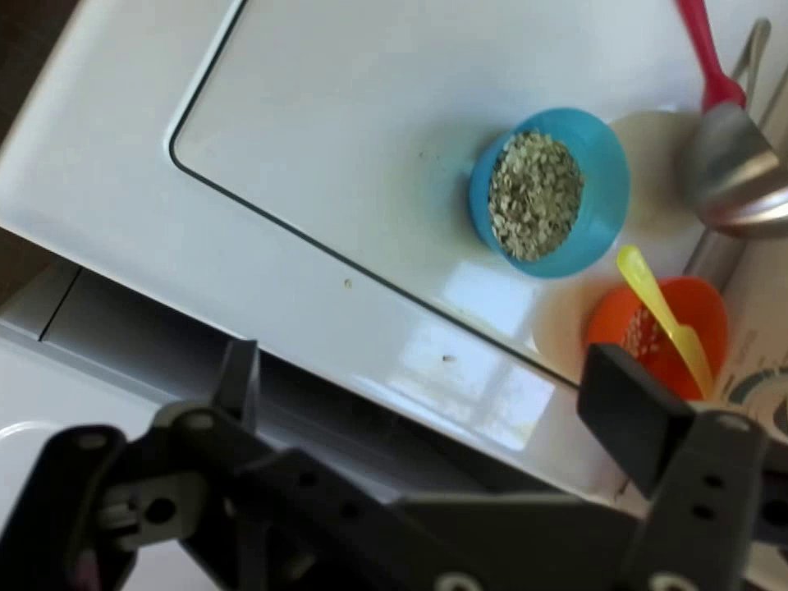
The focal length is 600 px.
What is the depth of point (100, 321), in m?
0.512
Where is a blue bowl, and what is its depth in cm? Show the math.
Pixel: (604, 189)
Edges: (484, 243), (622, 149)
Size in the image = sqrt((622 - 484)^2 + (243 - 149)^2) = 167 px
Actual size ≈ 12.6 cm
Distance = focal length * actual size / size in the image = 600 * 12.6 / 167 = 45.3 cm
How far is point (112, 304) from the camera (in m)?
0.577
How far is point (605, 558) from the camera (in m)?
0.084
